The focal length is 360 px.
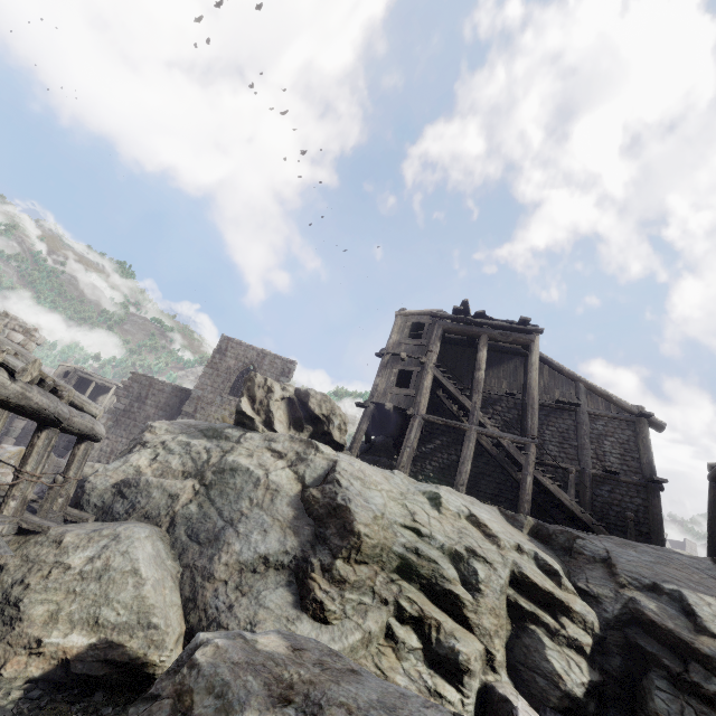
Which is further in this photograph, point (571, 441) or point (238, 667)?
point (571, 441)

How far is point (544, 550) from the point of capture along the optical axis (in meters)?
10.3

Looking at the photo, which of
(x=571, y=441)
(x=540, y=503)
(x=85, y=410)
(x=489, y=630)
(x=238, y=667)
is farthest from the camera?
(x=571, y=441)

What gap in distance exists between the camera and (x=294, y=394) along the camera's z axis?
12891 millimetres

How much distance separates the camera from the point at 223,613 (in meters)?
7.07

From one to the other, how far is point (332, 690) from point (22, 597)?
6.87m

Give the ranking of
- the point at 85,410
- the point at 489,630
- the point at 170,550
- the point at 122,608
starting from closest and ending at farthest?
the point at 122,608 → the point at 489,630 → the point at 170,550 → the point at 85,410

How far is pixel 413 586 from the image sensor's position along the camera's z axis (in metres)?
8.11

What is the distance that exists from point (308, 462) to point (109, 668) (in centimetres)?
549

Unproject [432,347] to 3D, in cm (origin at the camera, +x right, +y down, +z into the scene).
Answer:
(361, -52, 1739)

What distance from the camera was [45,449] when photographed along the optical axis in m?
7.72

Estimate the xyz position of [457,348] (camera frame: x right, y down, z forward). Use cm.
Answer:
(544, -52, 1966)

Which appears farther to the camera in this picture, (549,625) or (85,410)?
(85,410)

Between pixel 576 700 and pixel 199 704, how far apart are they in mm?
8345

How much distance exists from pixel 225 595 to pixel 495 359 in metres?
16.0

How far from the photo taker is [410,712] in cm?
264

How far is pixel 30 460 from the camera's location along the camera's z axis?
7.54 meters

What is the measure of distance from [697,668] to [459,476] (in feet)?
25.6

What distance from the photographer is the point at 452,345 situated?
19812 mm

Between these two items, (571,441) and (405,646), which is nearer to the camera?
(405,646)

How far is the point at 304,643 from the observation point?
350 cm

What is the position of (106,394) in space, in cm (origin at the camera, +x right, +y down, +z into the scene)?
(-3282, 475, 4678)

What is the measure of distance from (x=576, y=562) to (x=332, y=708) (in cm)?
1060
